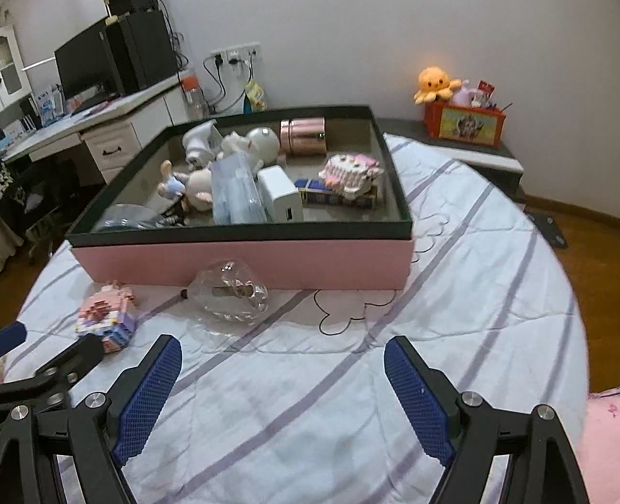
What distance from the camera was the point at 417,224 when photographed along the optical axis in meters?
0.249

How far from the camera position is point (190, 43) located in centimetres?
108.8

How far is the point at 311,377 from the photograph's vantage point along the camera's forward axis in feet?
0.535

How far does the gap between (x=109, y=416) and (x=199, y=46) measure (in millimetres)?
1541

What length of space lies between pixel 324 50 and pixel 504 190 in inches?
37.31

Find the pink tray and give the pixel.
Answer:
(334, 264)

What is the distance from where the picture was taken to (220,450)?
0.429 ft

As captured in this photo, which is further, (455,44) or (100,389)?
(455,44)

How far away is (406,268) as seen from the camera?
0.620 feet

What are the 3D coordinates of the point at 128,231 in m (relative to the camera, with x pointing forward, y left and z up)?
(0.187, 0.131, 0.016)

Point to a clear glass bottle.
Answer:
(231, 293)

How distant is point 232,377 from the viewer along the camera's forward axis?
0.541 ft

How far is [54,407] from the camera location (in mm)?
70

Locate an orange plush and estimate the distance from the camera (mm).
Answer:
[432, 84], 959 mm

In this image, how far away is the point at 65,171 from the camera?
4.307 ft

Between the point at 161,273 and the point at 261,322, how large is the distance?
0.091 meters

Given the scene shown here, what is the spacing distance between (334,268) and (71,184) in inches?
74.77

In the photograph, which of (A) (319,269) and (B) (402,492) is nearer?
(B) (402,492)

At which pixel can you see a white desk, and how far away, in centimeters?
[104, 134], 89.9 centimeters

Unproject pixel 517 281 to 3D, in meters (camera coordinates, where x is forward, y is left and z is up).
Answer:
(0.194, -0.168, -0.021)

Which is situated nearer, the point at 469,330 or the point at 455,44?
the point at 469,330
